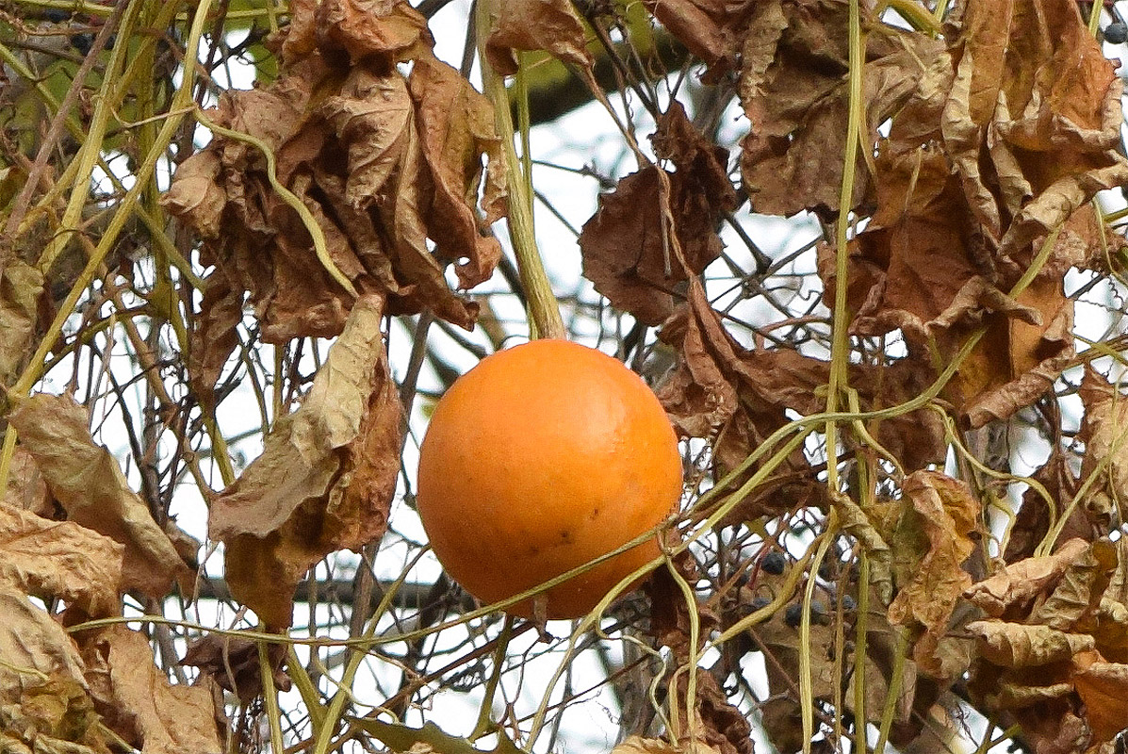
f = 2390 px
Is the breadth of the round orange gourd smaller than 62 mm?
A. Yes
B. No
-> B
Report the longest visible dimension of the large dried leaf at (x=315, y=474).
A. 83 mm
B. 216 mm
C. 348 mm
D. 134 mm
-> D
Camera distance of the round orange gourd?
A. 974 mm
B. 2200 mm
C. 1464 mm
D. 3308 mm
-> A
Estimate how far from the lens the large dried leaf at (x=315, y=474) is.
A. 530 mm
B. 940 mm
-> B
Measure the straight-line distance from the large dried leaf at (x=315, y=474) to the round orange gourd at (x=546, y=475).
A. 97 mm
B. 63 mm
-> A
